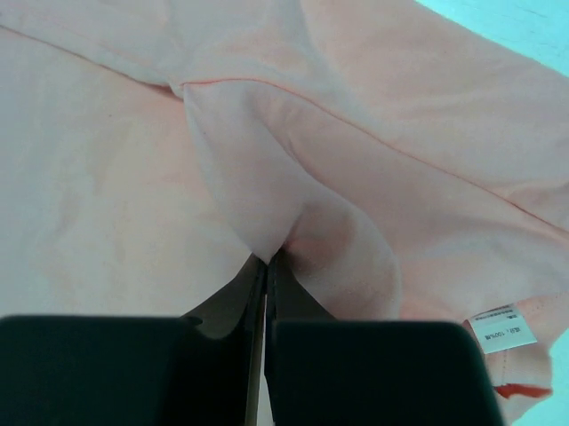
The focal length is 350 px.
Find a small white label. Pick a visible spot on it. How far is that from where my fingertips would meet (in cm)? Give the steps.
Where the fingertips would meet: at (269, 257), depth ~ 14.9 cm
Small white label: at (501, 324), depth ~ 16.1 cm
Ahead = object depth - fingertip depth = 16.1 - 14.9 = 1.2 cm
Right of the fingertips ~ 10.8 cm
Down from the fingertips ~ 3.3 cm
Total distance = sqrt(ahead**2 + right**2 + down**2) = sqrt(1.2**2 + 10.8**2 + 3.3**2) = 11.4 cm
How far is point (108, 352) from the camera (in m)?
0.032
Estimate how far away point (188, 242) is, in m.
0.206
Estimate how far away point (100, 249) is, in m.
0.214
